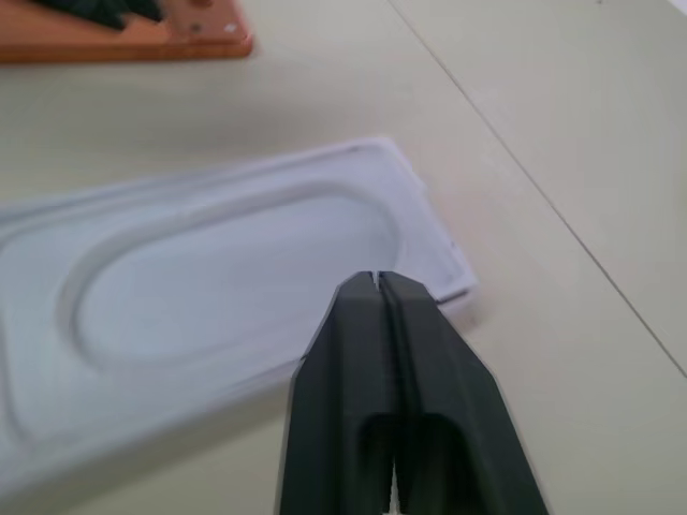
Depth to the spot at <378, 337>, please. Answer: about 67 mm
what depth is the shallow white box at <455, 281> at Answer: about 192 mm
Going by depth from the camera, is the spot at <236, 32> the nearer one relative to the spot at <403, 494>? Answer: no
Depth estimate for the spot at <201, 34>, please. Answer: about 250 mm
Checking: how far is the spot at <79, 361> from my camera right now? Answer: about 141 mm
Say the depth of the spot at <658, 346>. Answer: about 217 mm
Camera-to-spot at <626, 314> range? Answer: about 224 mm
